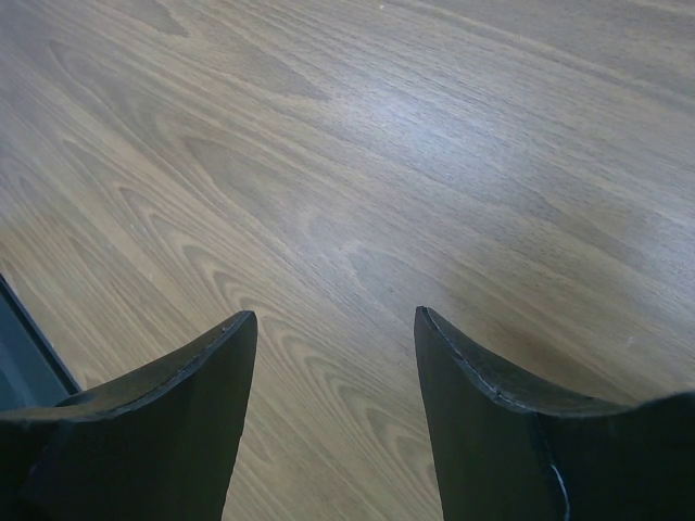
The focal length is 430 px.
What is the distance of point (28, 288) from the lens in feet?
1.400

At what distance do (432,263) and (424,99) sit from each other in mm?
81

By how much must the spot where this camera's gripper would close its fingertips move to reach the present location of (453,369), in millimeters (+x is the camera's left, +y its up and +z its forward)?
(-28, -4, -54)

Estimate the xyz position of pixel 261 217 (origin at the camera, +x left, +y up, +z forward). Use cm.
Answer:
(5.5, 2.9, 26.8)

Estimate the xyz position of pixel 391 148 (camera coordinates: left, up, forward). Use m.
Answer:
(-0.022, 0.059, 0.221)

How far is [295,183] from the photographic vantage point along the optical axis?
253mm

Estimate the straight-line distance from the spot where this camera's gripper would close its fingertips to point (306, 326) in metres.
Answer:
0.106

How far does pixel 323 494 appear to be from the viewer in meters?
0.250

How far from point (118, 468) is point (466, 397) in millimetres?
62

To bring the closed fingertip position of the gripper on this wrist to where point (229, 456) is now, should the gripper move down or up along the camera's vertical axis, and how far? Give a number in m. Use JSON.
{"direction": "down", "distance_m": 0.033}

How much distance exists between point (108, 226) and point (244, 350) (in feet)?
0.933

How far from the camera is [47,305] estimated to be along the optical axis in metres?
0.409

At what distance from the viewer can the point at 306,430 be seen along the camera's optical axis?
0.255 meters

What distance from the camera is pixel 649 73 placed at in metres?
0.165

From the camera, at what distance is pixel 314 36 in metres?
0.243

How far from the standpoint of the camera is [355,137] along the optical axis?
232mm

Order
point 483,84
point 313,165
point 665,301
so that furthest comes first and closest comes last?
point 313,165
point 483,84
point 665,301

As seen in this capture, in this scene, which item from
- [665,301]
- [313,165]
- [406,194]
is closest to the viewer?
[665,301]

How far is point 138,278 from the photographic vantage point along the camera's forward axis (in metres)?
0.334

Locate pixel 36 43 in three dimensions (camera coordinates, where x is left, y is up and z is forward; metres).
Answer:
(0.298, 0.209, 0.404)

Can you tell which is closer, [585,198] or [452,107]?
[585,198]

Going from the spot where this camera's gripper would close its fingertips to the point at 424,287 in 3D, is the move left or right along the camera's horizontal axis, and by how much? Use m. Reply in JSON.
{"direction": "right", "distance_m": 0.042}

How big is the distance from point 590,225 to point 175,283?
0.870 feet

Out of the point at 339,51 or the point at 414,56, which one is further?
the point at 339,51

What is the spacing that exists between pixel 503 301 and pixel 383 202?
0.077 metres

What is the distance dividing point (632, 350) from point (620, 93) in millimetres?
103

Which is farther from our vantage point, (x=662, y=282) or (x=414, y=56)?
(x=414, y=56)
